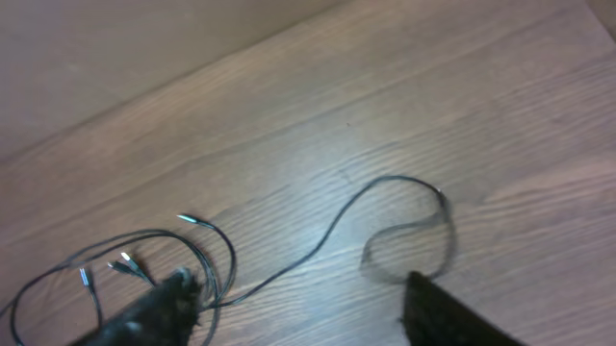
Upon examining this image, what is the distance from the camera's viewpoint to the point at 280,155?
49.2 cm

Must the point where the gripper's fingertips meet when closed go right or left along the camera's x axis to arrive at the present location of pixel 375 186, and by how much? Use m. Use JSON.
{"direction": "right", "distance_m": 0.103}

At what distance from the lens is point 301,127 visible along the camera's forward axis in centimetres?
49.5

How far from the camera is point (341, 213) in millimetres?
458

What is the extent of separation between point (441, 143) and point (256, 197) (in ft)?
0.939

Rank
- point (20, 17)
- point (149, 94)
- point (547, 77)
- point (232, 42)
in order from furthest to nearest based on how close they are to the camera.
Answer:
point (149, 94), point (232, 42), point (547, 77), point (20, 17)

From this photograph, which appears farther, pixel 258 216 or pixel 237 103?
pixel 237 103

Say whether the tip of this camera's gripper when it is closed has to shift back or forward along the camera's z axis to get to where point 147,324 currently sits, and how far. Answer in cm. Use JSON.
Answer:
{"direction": "back", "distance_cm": 2.9}

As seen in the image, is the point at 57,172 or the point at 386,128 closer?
the point at 386,128

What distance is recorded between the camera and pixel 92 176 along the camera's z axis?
1.811 ft

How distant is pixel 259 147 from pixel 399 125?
0.721 ft

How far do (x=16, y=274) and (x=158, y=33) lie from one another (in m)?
0.489

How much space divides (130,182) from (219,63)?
0.257m

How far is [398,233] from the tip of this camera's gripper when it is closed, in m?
0.370

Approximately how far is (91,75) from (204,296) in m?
0.388

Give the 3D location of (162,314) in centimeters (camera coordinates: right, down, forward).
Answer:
(-3.3, 3.4, 7.2)

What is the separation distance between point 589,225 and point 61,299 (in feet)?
2.608

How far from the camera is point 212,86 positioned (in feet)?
1.773

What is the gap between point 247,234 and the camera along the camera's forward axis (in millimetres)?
479

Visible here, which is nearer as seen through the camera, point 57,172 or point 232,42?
point 232,42

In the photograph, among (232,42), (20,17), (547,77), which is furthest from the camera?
(232,42)

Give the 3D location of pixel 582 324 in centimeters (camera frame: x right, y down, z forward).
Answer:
(33.8, 18.6, 37.7)

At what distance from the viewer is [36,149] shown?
1.931ft

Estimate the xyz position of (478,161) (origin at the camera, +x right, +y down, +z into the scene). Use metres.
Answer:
(0.243, -0.014, 0.435)

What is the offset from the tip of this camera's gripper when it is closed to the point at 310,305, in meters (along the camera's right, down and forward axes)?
(0.008, 0.155, 0.347)

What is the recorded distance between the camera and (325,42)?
0.515m

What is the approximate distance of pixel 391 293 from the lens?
1.393ft
